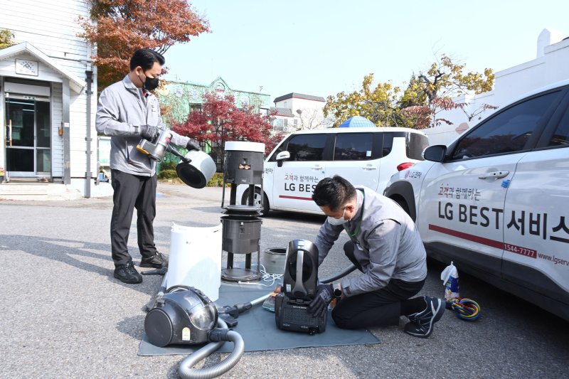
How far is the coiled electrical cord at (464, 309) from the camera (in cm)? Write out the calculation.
Opposite edges: (451, 309), (480, 309)
Physical size ≈ 24.3 cm
Apparent size = 480 − 451 = 29 px
Focal length ≈ 410 px
Distance from the camera = focal length × physical size / apparent size = 410 × 24.3 / 29 = 343.6 cm
